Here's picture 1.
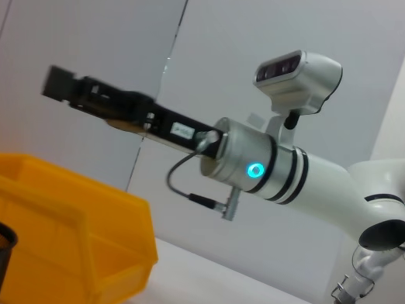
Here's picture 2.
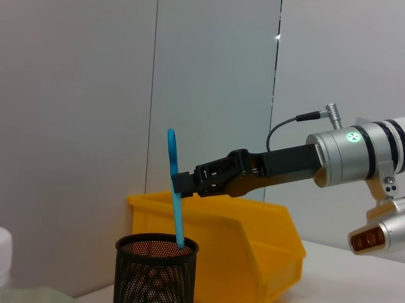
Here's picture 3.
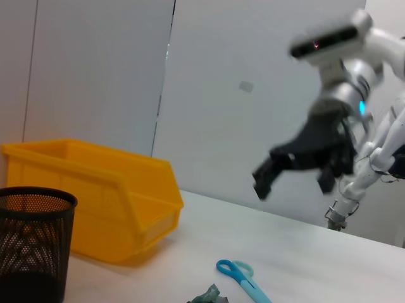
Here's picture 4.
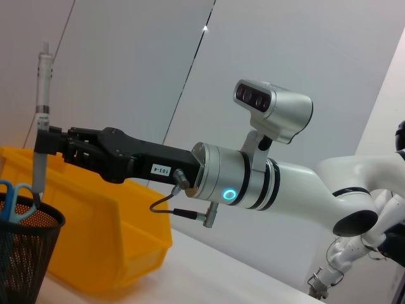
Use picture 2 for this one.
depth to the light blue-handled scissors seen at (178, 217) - 40.7 cm
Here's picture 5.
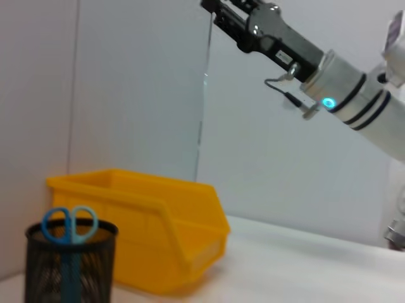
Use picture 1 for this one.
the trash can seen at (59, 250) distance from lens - 44.5 cm
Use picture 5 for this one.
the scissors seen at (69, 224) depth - 38.3 cm
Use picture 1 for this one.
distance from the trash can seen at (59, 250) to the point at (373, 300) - 226.4 cm
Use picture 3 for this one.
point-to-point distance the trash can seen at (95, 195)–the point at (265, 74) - 49.6 cm
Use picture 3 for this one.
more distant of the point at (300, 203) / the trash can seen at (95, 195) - the point at (300, 203)
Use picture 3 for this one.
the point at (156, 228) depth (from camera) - 50.4 cm
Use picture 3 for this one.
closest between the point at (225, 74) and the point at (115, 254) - the point at (115, 254)
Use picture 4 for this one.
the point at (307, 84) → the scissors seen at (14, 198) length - 62.7 cm
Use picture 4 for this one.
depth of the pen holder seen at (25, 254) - 33.5 cm
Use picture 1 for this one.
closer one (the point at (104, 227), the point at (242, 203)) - the point at (104, 227)
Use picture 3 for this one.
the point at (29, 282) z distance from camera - 35.7 cm
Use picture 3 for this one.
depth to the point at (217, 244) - 61.5 cm
